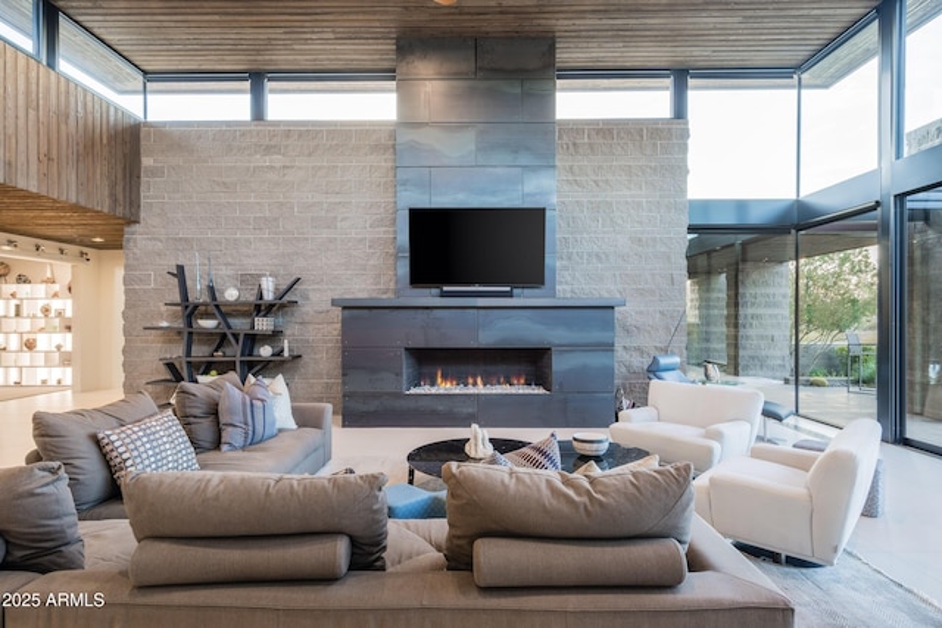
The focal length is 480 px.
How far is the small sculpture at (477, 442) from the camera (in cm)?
284.3
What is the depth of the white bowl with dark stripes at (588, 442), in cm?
284.4
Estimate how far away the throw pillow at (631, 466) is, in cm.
147.9
